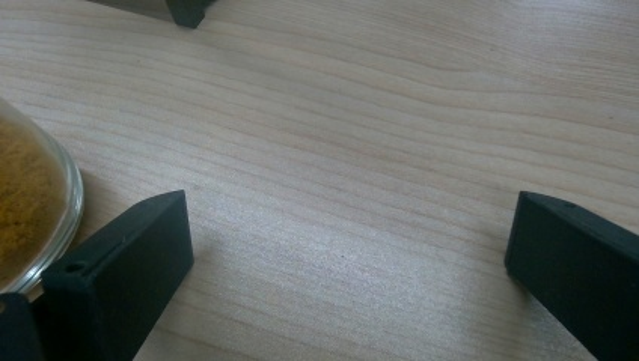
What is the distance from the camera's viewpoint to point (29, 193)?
6.4 cm

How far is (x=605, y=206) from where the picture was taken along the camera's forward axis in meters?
0.085

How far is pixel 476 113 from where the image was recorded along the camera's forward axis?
9.8 cm

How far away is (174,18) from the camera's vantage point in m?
0.110

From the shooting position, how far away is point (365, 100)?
0.329ft

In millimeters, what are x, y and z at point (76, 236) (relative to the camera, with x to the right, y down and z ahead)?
(-59, 14, 79)

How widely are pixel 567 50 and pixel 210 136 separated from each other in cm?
12.1

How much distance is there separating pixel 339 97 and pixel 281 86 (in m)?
0.019

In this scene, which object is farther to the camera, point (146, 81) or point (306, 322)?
point (146, 81)

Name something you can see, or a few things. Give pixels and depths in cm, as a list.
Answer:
- jar (30,203): 6.4 cm

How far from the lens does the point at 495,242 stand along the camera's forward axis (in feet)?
0.266

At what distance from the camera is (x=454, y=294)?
0.076 metres

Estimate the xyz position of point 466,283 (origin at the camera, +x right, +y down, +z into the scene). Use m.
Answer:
(0.035, 0.024, 0.077)

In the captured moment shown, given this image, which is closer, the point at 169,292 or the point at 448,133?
the point at 169,292

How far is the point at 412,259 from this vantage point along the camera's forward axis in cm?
7.9

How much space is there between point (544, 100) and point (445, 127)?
0.035 meters

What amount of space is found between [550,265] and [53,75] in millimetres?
142

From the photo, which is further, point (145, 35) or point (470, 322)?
point (145, 35)
